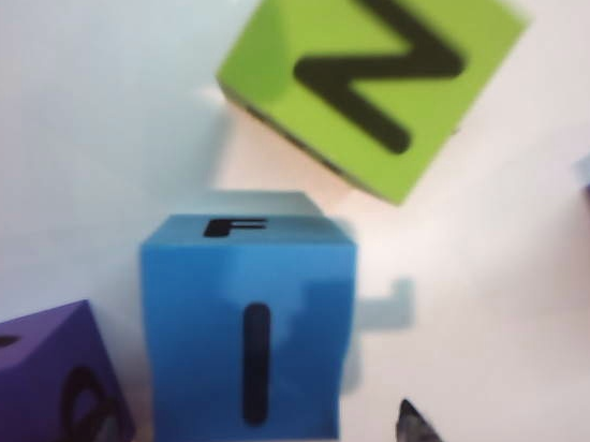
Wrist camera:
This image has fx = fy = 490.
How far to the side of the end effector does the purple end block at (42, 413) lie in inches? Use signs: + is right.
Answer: -2.1
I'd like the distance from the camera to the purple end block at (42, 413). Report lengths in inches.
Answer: 4.6
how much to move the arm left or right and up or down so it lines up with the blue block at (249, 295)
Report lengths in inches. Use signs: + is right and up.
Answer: [-0.2, 0.4]
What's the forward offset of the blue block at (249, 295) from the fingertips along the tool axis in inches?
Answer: 1.0
